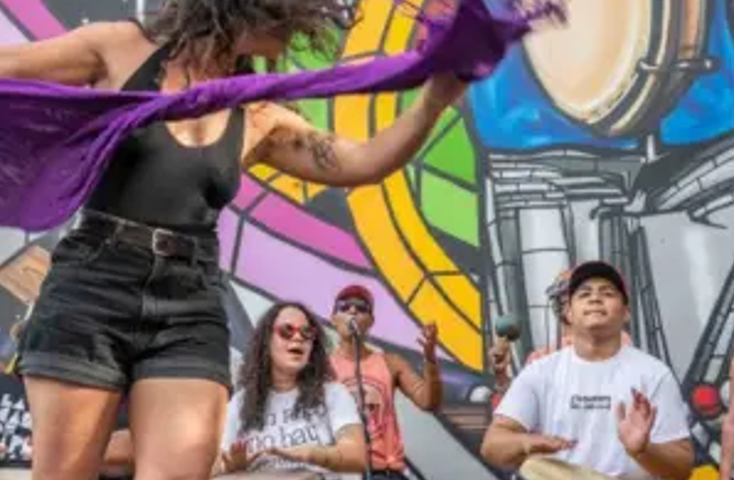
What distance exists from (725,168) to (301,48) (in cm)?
452

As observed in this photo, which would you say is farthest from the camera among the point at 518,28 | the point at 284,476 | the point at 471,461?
the point at 471,461

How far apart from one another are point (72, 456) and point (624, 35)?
5489mm

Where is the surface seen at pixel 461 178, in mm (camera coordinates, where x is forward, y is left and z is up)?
(8273, -465, 301)

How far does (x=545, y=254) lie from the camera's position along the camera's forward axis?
808cm

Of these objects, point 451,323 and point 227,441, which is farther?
point 451,323

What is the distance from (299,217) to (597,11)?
1.81m

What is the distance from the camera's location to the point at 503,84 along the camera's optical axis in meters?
8.38

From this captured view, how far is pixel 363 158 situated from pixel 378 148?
6 centimetres

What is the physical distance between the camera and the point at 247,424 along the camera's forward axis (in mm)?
6554

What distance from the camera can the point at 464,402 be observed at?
26.1ft

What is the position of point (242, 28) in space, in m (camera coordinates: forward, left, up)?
(3.62, 0.27, 0.45)

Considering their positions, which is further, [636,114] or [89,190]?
[636,114]

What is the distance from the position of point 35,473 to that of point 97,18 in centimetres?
581

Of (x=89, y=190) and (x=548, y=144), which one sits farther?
(x=548, y=144)

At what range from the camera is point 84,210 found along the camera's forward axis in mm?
3535

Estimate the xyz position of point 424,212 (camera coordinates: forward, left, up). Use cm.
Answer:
(827, -28, 13)

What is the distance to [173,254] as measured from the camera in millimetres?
3464

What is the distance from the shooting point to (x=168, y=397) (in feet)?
11.2

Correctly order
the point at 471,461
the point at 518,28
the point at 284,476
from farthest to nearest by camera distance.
the point at 471,461 > the point at 284,476 > the point at 518,28

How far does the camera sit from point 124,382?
3.47 metres

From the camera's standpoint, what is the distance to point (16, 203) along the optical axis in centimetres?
359

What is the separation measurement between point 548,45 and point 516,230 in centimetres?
97
